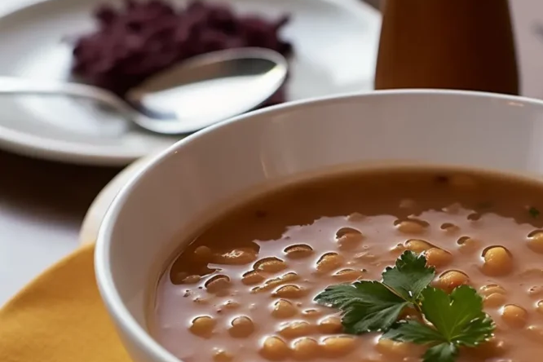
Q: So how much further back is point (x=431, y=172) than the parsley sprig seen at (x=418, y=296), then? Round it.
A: That's about 3 inches.
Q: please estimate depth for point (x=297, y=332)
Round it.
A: Point (x=297, y=332) sits about 16 inches away.
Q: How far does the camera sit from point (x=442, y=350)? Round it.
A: The depth is 16 inches.
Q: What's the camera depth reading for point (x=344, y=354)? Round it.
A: About 16 inches from the camera.
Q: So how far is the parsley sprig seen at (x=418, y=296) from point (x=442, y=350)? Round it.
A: Approximately 1 inch.
